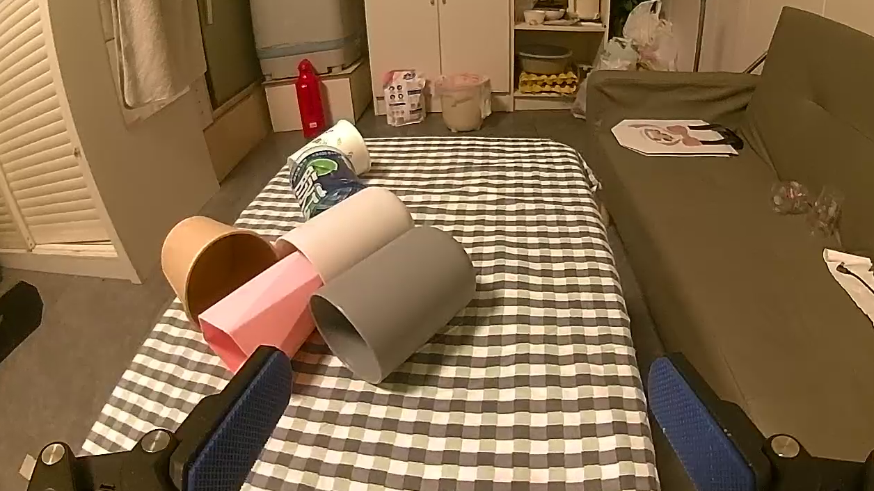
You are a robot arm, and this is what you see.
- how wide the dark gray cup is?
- 6.7 cm
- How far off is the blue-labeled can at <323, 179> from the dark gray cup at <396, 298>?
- 17.0 cm
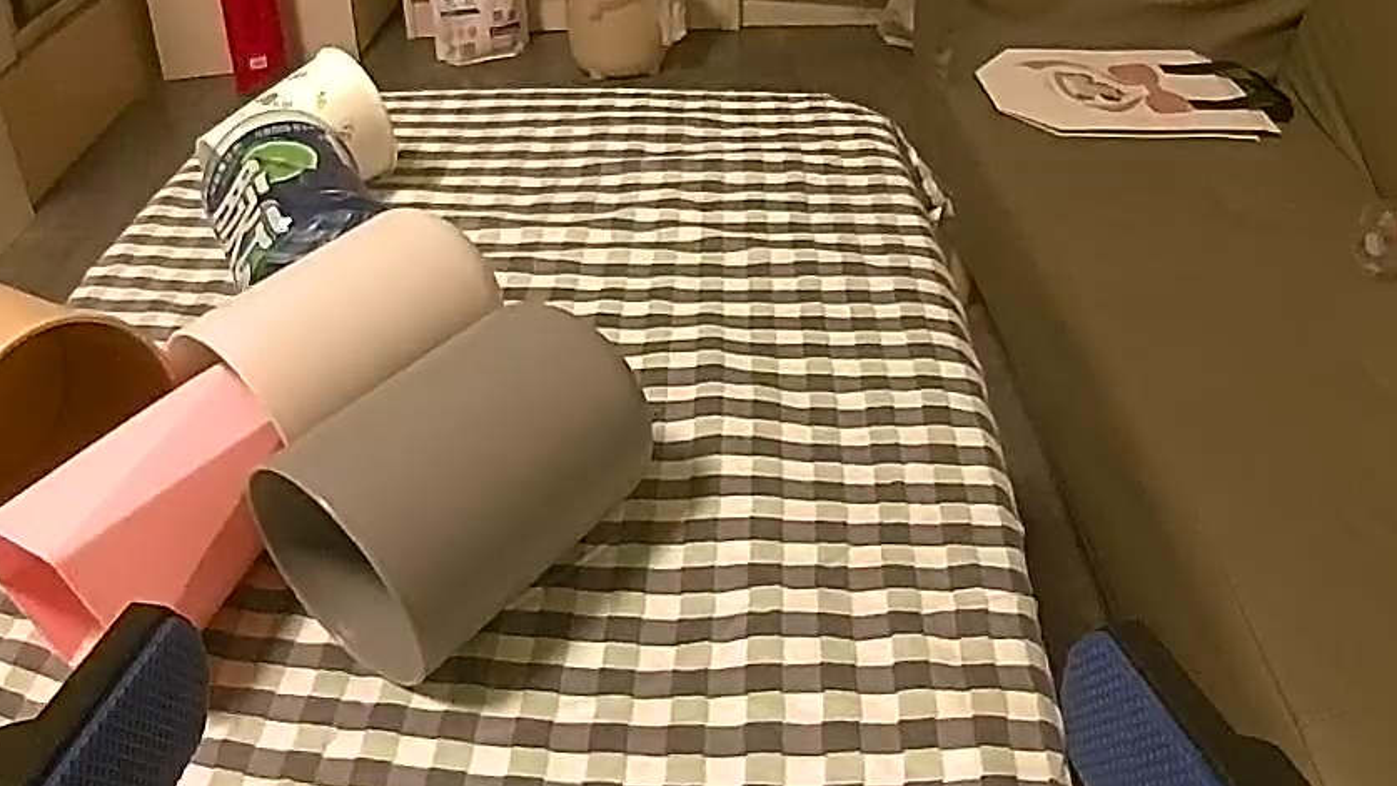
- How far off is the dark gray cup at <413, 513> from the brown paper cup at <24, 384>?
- 15.8 cm
